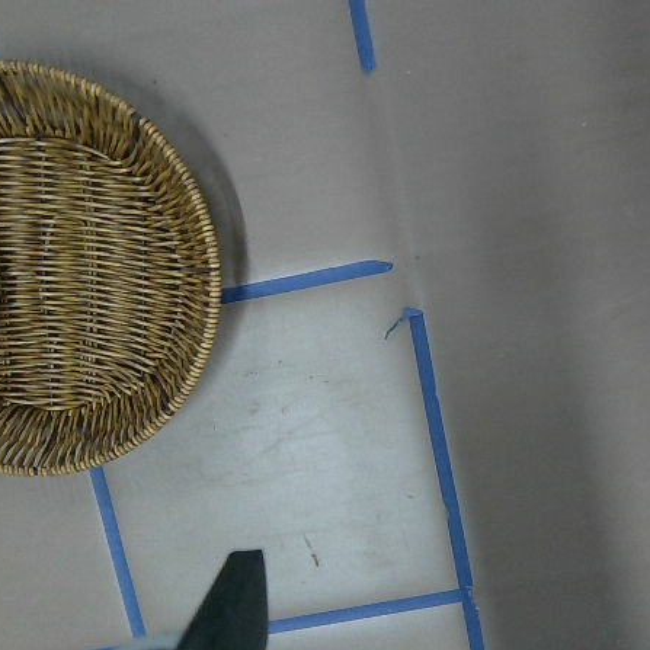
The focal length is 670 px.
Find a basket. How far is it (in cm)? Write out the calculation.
Location: (64, 192)
Endpoints: (77, 77), (77, 470)
Size in pixels = 470 - 77 = 393 px
True size ≈ 23.9 cm
Distance = focal length * true size / size in pixels = 670 * 23.9 / 393 = 40.7 cm
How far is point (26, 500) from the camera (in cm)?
46.9
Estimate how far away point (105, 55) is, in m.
0.429
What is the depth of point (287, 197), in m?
0.439
